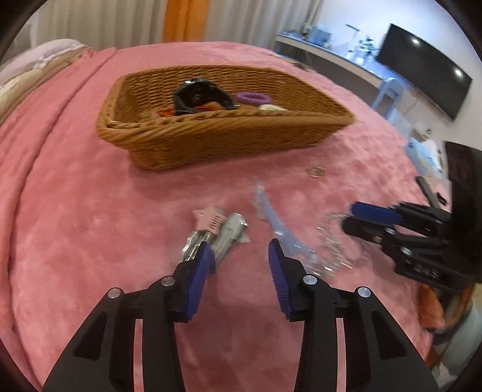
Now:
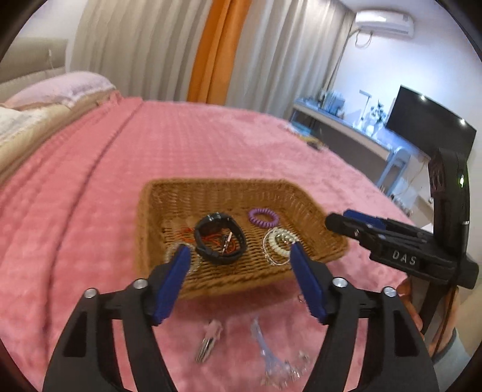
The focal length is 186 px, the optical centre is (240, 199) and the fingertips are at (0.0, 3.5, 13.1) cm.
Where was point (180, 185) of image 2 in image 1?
[158, 73]
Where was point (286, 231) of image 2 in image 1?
[280, 107]
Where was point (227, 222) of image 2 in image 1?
[211, 93]
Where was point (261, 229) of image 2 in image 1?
[252, 105]
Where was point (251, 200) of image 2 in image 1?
[239, 84]
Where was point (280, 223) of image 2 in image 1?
[273, 102]
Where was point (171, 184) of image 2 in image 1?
[147, 73]
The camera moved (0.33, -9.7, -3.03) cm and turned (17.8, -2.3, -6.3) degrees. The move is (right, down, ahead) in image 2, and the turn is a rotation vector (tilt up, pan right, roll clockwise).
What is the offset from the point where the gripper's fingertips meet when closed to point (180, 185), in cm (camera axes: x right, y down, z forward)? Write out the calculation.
In image 1: (158, 73)
Lens distortion: too large to triangulate
Depth: about 28.1 cm
Right of the camera: about -9.4 cm
Down from the camera: about -2.3 cm
From the fingertips = (right, down, depth) - fingertips = (-9.4, -2.3, 28.1) - (0.0, 3.5, 13.1) = (-9.4, -5.8, 15.0) cm
If I closed now, would that point be between the fingertips? no
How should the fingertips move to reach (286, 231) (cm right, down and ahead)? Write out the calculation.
In image 1: (280, 107)
Lens distortion: too large to triangulate
Depth: about 29.6 cm
Right of the camera: about 7.6 cm
Down from the camera: about 5.2 cm
From the fingertips = (right, down, depth) - fingertips = (7.6, 5.2, 29.6) - (0.0, 3.5, 13.1) = (7.6, 1.7, 16.5) cm
If I closed now, would that point be between the fingertips? no
